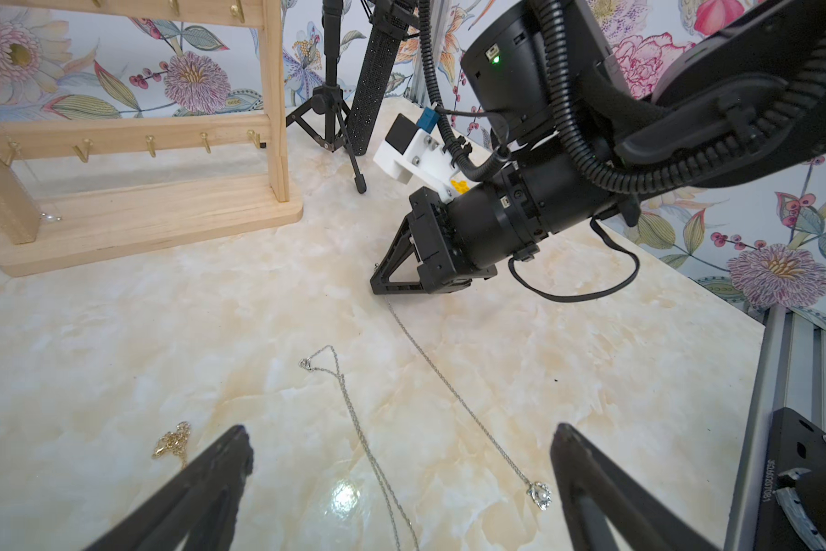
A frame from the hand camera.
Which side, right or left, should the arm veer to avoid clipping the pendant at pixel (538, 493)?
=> Left.
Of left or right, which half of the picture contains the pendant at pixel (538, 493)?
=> Right.
